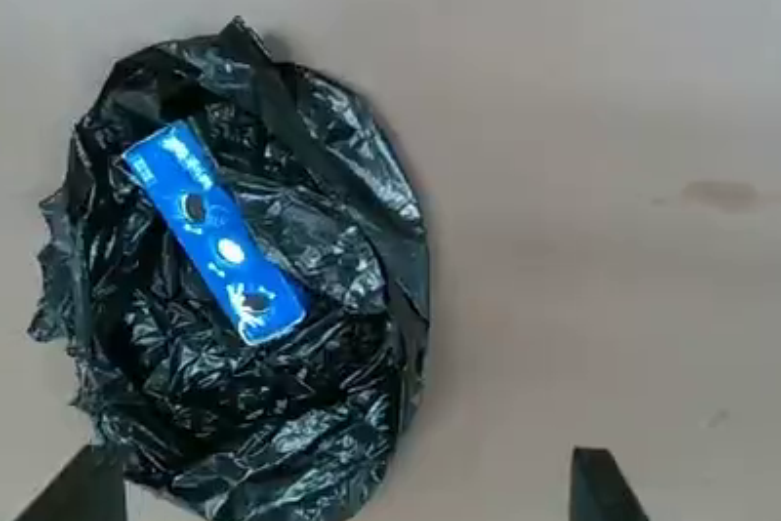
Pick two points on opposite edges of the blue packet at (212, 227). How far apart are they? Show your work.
Real size ≈ 18.0 cm
Opposite edges: (151, 136), (284, 335)
Size in pixels = √((284 - 151)² + (335 - 136)²) = 239 px
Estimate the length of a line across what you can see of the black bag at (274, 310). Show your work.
Real size ≈ 32.6 cm
Opposite edges: (66, 175), (416, 403)
Size in pixels = √((416 - 66)² + (403 - 175)²) = 418 px
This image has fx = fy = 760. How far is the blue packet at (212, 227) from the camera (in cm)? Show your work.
Distance from the camera = focal length × real size / size in pixels = 760 × 18.0 / 239 = 57.2 cm
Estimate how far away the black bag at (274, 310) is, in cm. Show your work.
Distance from the camera = focal length × real size / size in pixels = 760 × 32.6 / 418 = 59.3 cm
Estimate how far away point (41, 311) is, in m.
0.644
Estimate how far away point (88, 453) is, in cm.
13.2
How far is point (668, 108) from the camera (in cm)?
60.3
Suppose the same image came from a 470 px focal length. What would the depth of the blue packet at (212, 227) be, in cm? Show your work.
Distance from the camera = focal length × real size / size in pixels = 470 × 18.0 / 239 = 35.4 cm
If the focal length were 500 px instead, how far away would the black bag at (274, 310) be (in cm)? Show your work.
Distance from the camera = focal length × real size / size in pixels = 500 × 32.6 / 418 = 39.0 cm
